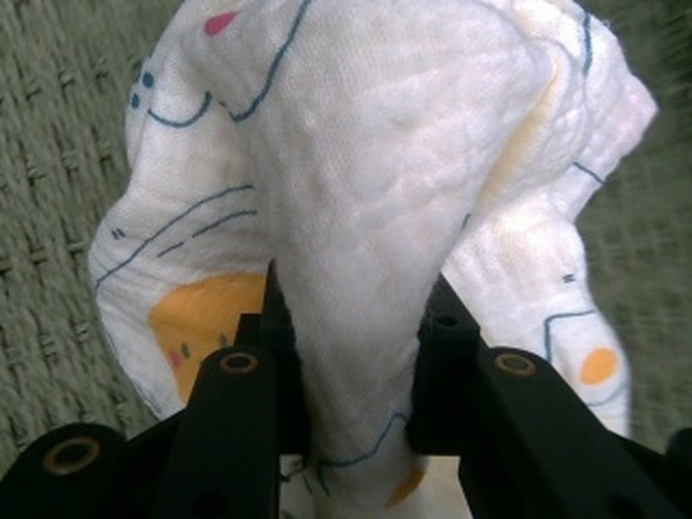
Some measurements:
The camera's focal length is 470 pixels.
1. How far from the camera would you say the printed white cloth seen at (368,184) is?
7.4 cm
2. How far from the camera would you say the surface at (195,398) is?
6.3 cm
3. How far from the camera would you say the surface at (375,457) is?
8.0 cm
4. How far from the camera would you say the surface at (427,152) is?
7.6 cm
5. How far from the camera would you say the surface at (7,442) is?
13.6 cm
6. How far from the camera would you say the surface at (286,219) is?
7.8 cm
